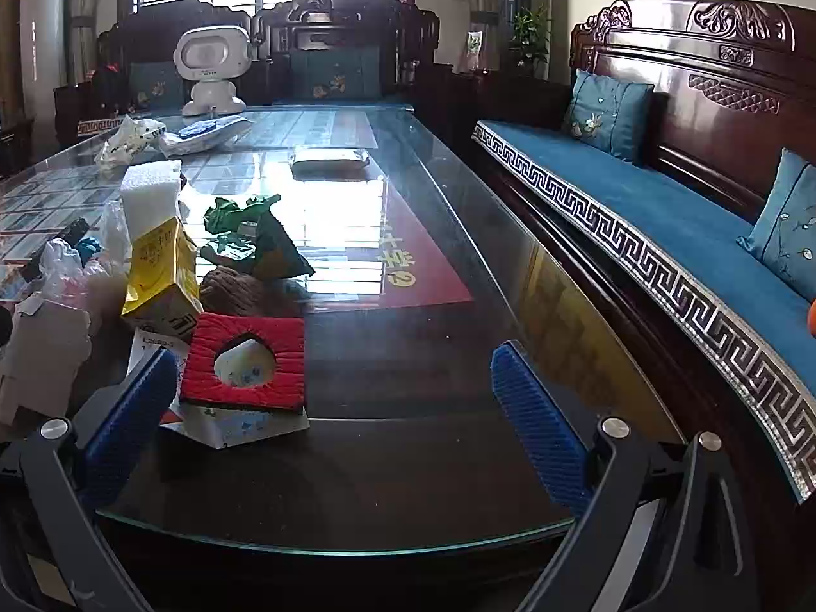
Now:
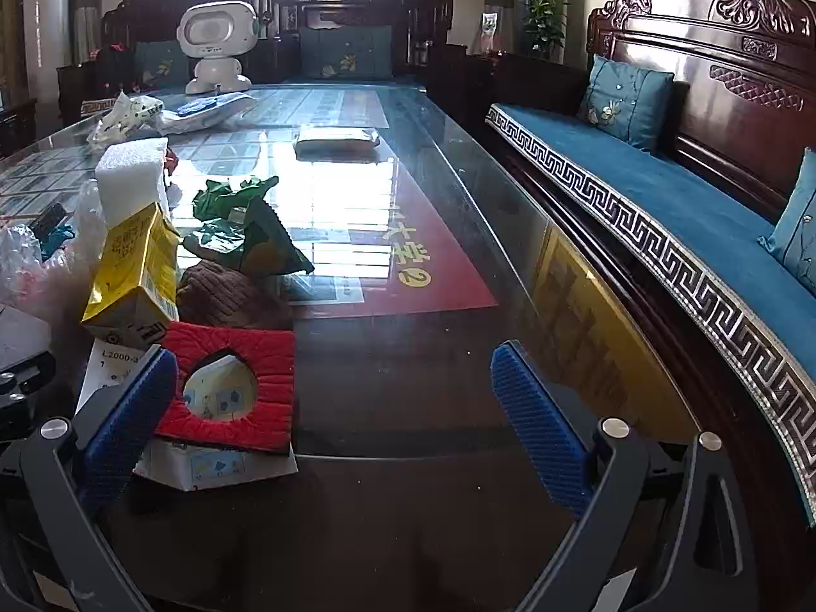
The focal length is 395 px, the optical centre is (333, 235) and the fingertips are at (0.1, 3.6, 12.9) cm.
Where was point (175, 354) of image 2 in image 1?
[206, 338]
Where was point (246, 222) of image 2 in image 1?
[256, 234]
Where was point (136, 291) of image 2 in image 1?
[171, 288]
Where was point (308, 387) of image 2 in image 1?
[315, 364]
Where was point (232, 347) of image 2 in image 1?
[252, 331]
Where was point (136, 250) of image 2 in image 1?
[164, 257]
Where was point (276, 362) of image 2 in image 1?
[290, 342]
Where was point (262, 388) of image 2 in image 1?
[279, 362]
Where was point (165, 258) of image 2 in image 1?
[188, 264]
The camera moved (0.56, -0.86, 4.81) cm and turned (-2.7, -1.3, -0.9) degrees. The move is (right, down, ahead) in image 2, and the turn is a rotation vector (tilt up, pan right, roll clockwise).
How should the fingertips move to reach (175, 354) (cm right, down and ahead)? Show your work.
Match in image 1: (206, 338)
Lens distortion: too large to triangulate
Depth by eye ~ 17.1 cm
Right of the camera ~ -7.5 cm
Down from the camera ~ 5.6 cm
From the fingertips = (right, down, depth) - fingertips = (-7.5, 5.6, 17.1) - (0.1, 3.6, 12.9) = (-7.6, 2.0, 4.2) cm
Would the fingertips close on that exact spot? no
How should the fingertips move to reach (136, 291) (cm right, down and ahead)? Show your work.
Match in image 1: (171, 288)
Lens distortion: too large to triangulate
Depth by eye ~ 17.8 cm
Right of the camera ~ -9.8 cm
Down from the camera ~ 2.8 cm
From the fingertips = (right, down, depth) - fingertips = (-9.8, 2.8, 17.8) - (0.1, 3.6, 12.9) = (-9.9, -0.8, 4.9) cm
Would the fingertips close on that exact spot? no
